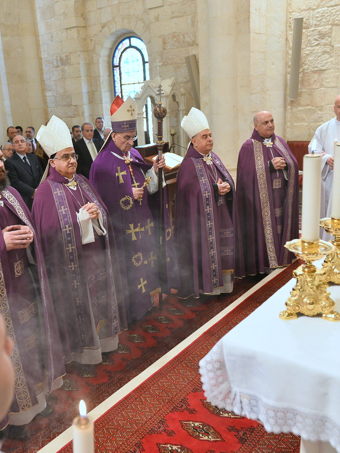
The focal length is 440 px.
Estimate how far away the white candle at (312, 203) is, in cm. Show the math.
Endpoints: (312, 153), (310, 241)
True size: about 31.4 cm
Size in pixels = sqrt((312 - 310)^2 + (241 - 153)^2) = 88 px
Distance = focal length * true size / size in pixels = 440 * 31.4 / 88 = 157.0 cm
